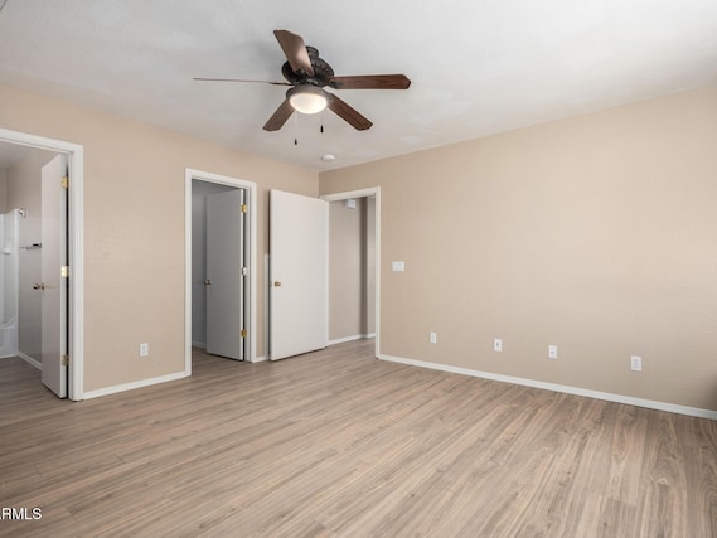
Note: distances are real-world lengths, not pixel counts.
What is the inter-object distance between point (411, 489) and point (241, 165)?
377 centimetres

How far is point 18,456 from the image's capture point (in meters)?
2.25

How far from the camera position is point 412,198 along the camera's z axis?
4474 mm

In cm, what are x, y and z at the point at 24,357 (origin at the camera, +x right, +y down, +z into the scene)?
(-412, 109, 470)

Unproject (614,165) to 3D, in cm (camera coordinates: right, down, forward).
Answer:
(214, -87, 322)

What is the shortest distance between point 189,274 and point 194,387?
113 cm

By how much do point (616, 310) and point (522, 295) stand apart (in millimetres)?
765

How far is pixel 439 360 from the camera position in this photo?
4.27 m

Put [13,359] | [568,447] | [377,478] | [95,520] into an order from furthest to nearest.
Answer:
[13,359]
[568,447]
[377,478]
[95,520]

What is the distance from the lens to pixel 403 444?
2450mm

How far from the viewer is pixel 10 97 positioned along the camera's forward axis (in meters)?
2.85

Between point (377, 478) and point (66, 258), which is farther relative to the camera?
point (66, 258)

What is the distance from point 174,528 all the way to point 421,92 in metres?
3.05

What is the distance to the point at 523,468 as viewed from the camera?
7.11 ft

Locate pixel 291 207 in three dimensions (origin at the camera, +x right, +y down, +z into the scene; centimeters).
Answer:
(-84, -78, 483)

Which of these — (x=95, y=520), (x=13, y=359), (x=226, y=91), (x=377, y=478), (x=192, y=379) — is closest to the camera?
(x=95, y=520)

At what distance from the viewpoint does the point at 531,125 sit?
3.64 metres

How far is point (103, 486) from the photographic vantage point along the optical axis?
1950 millimetres

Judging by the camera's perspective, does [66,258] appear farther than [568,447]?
Yes

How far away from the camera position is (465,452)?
234 centimetres

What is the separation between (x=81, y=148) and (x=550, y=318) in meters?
4.37

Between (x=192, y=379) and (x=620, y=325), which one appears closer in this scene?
(x=620, y=325)

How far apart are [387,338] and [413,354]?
1.29 feet
